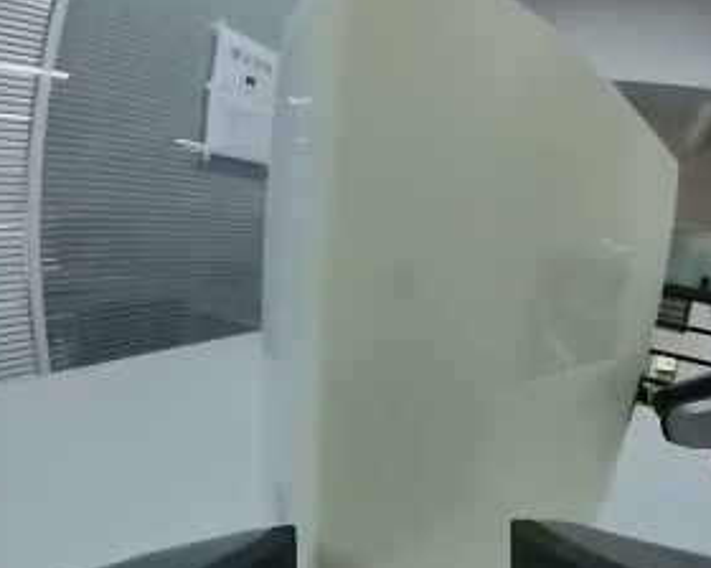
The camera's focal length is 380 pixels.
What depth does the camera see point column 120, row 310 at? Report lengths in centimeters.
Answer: roughly 113.8 centimeters
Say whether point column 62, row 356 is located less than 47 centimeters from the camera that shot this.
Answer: no
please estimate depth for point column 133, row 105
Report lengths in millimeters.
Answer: roughly 1087 millimeters
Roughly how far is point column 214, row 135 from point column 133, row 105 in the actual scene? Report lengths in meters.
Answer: roughly 0.303 meters
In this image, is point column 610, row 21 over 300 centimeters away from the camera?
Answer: no
